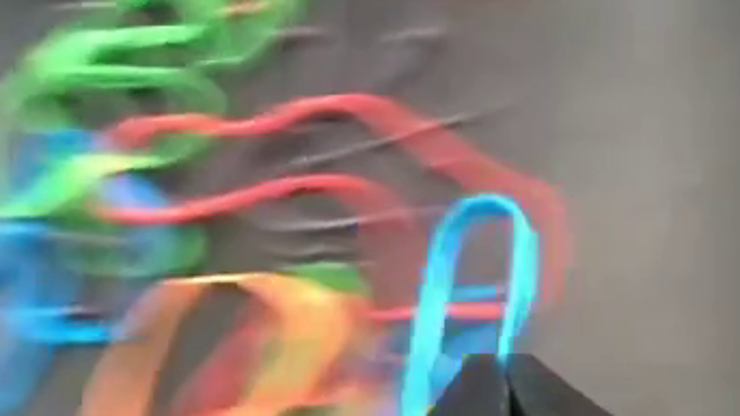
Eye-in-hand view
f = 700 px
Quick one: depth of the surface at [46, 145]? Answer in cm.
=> Roughly 22.1 centimetres
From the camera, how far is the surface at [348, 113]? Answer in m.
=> Roughly 0.218 metres
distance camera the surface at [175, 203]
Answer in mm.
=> Roughly 212 millimetres
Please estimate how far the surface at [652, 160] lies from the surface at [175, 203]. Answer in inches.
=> Roughly 5.6 inches
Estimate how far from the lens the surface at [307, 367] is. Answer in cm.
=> Roughly 19.3 centimetres
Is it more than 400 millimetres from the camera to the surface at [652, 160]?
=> No
